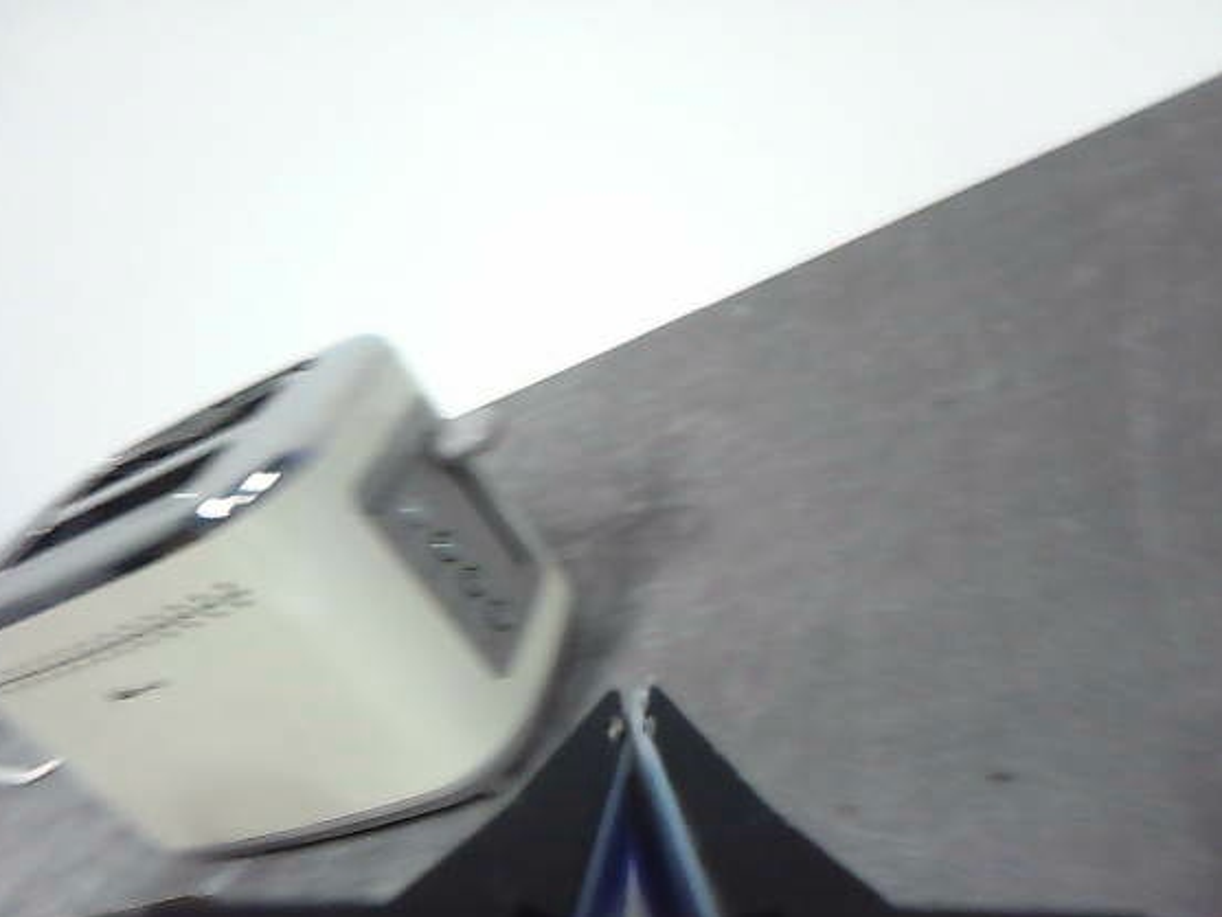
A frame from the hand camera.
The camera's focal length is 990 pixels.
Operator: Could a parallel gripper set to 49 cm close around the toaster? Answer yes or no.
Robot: Yes.
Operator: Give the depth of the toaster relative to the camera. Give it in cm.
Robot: 38.5 cm.
